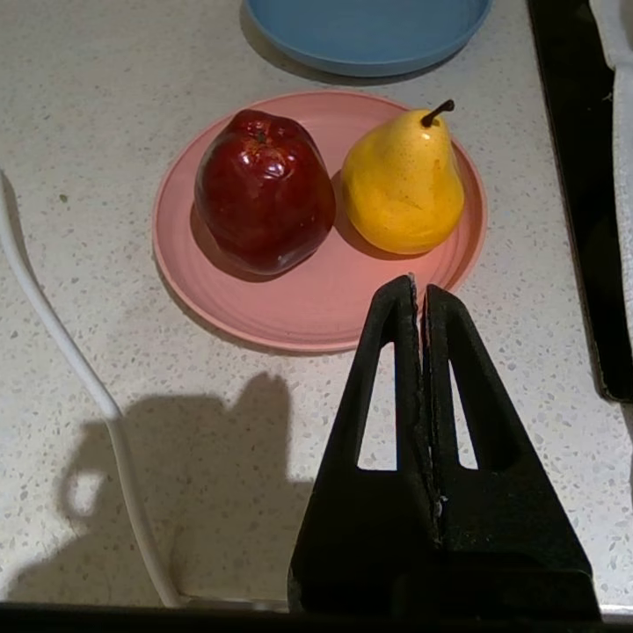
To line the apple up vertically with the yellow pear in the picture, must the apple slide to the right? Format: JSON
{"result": "yes"}
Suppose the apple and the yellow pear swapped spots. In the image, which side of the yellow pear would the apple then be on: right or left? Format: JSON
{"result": "right"}
